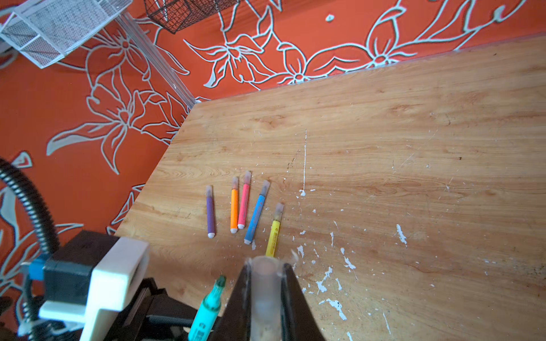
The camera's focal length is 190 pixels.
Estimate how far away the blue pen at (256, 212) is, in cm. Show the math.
Real size ≈ 13.6 cm
Edge pixels: (247, 244), (266, 180)
Size in the image = √((266 - 247)² + (244 - 180)²) = 67 px
Distance = focal length × real size / size in the image = 190 × 13.6 / 67 = 38.6 cm
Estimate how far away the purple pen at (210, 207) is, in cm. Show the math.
Real size ≈ 13.7 cm
Edge pixels: (209, 185), (212, 238)
Size in the image = √((212 - 209)² + (238 - 185)²) = 53 px
Distance = focal length × real size / size in the image = 190 × 13.7 / 53 = 49.1 cm
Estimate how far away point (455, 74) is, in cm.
40.6
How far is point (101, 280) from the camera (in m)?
0.114
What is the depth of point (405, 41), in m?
0.478
